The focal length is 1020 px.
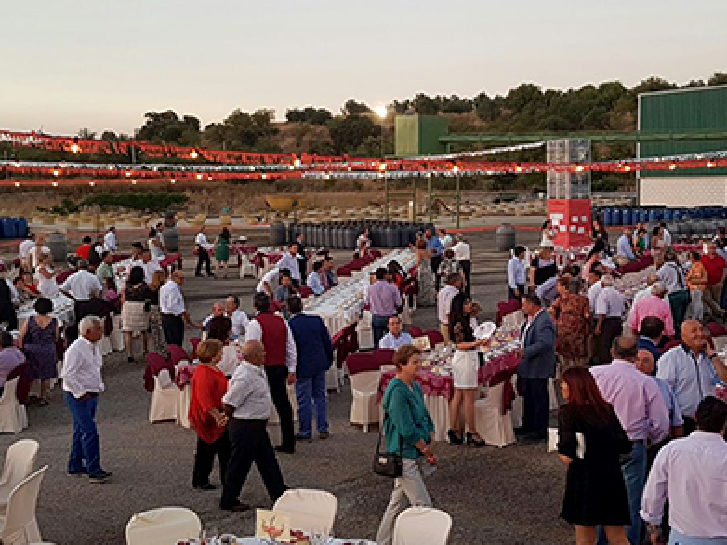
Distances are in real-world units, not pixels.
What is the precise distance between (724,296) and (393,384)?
44.9 ft

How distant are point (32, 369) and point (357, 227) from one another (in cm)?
2273

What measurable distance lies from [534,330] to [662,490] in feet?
15.1

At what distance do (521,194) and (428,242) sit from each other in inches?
2028

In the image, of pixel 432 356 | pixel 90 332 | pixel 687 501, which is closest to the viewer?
pixel 687 501

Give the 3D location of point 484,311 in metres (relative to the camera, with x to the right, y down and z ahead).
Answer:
(2.50, 0.81, 20.86)

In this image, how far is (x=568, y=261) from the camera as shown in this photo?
21500mm

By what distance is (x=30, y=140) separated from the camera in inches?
658

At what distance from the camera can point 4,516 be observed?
7471 millimetres

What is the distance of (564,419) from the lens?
6.08 metres

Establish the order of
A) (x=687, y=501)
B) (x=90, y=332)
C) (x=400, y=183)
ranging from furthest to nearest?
(x=400, y=183), (x=90, y=332), (x=687, y=501)

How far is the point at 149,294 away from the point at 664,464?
11.6 m

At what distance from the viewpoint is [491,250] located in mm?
35136

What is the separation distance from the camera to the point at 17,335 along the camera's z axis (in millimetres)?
14011

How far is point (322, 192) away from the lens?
75111mm

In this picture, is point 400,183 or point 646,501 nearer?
point 646,501

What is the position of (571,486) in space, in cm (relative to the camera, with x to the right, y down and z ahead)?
(129, 132, 621)

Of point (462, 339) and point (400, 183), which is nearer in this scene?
point (462, 339)

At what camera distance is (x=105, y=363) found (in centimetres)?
1610

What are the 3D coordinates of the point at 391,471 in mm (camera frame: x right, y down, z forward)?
(193, 1361, 6944)

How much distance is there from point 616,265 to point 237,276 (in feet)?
41.0

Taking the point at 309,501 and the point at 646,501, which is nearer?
the point at 646,501

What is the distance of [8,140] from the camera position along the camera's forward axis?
15.9 meters
